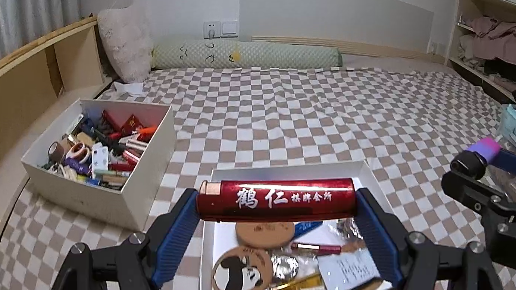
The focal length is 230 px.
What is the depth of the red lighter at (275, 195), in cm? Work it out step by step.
Real span ≈ 2.1 cm
Opposite edges: (275, 180), (276, 222)
Span in the image = sqrt((276 - 275)^2 + (222 - 180)^2) = 42 px
Distance = focal length * real span / span in the image = 230 * 2.1 / 42 = 11.5 cm
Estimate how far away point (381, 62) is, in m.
1.110
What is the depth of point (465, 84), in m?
0.985
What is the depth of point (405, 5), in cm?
101.4
